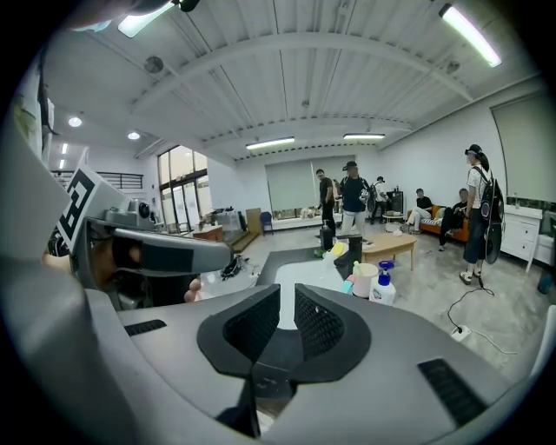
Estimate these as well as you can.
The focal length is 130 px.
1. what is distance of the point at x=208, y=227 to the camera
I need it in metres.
2.60 m
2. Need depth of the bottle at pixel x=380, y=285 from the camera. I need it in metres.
0.26 m
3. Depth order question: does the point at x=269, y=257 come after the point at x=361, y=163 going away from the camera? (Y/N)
N
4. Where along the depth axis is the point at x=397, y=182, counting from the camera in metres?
3.29 m
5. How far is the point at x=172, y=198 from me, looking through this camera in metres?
4.83 m
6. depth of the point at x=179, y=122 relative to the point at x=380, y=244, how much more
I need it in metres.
0.37 m
